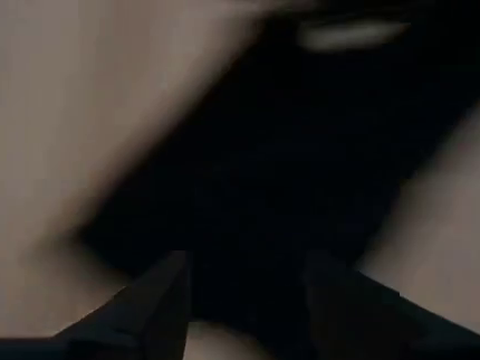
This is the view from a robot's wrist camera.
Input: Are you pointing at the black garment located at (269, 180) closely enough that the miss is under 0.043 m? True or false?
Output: true
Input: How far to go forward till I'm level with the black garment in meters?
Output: 0.158
